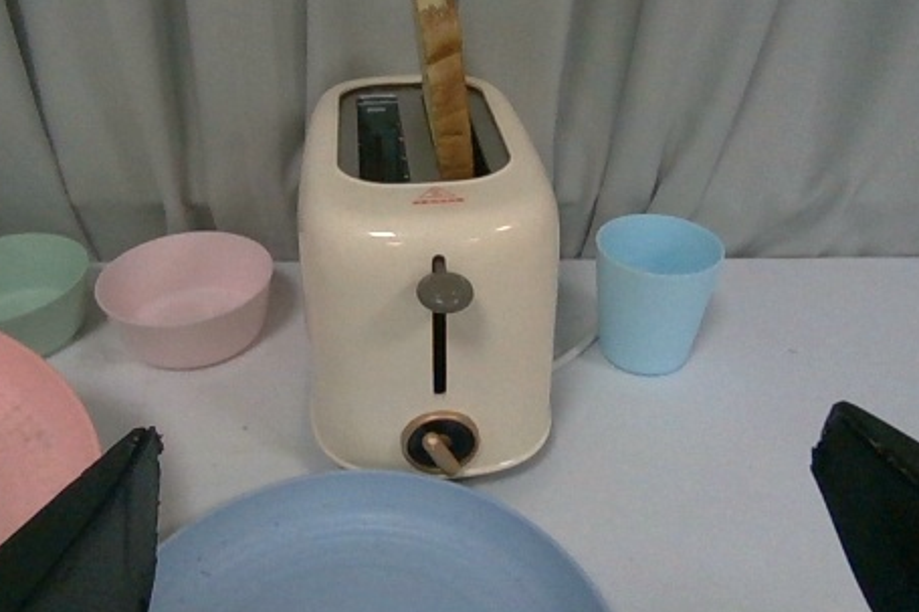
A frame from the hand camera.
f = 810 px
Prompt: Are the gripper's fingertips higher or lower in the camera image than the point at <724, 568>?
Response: The gripper's fingertips are higher in the camera image.

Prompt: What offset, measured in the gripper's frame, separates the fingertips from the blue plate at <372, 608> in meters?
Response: Head 0.017 m to the left, 0.251 m down and 0.157 m forward.

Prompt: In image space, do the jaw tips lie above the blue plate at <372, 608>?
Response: Yes.

